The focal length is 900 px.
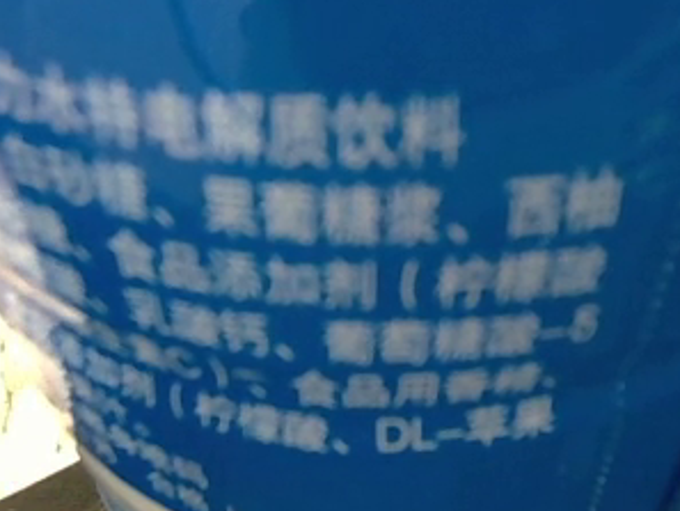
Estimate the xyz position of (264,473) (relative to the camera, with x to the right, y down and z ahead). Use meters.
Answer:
(-0.005, 0.014, 0.060)

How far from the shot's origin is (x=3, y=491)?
28.0 cm

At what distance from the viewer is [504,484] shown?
59 mm

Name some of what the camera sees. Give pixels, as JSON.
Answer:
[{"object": "label", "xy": [413, 173]}]

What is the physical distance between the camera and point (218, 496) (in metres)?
0.064

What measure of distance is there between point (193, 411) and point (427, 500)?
0.016 meters

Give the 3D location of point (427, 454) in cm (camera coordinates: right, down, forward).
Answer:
(0.6, 1.3, 5.7)

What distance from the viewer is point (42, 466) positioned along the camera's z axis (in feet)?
0.923

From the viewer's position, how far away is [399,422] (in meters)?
0.055

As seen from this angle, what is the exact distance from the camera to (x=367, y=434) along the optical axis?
0.182 feet

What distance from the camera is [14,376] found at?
297 millimetres

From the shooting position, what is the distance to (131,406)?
61 millimetres
